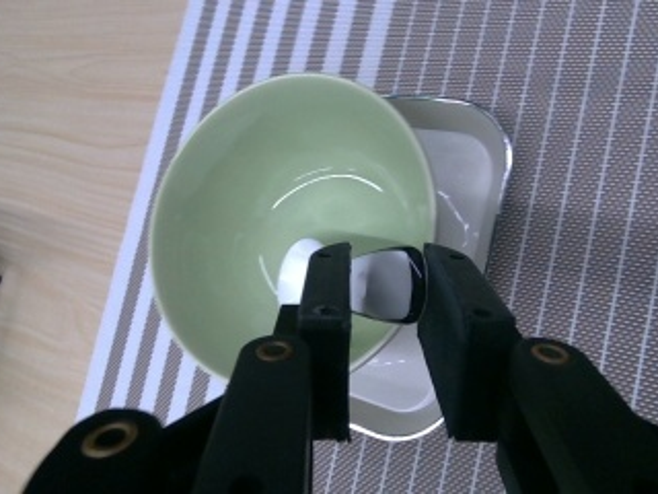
Operator: Estimate the camera's range to the white spoon seen at (383, 280). Answer in cm. Just the number.
Robot: 11.7
Operator: How far is the white square dish seen at (465, 167) from where the picture was taken in cm? Just the number.
Robot: 20.7
Operator: which is deeper the spot at (389, 85) or the spot at (83, 182)
Robot: spot at (83, 182)
Operator: Between the spot at (105, 278) and the spot at (541, 173), which is further from where the shot was taken?
Robot: spot at (105, 278)
Operator: Hey, which is nearer the camera, the pale green bowl seen at (284, 196) or the spot at (309, 328)?
Robot: spot at (309, 328)
Operator: Tell me how far into the scene the spot at (77, 309) sits, measured from the camera. Answer in cm. Just the number.
Robot: 30.2
Operator: What is the Euclidean distance between the white square dish seen at (465, 167) and the pale green bowl seen at (284, 196) in cm? Just the number.
Robot: 8.8
Operator: How much is the distance from the spot at (541, 173) to the white spoon seen at (383, 280) in cm? Just the number.
Robot: 12.1
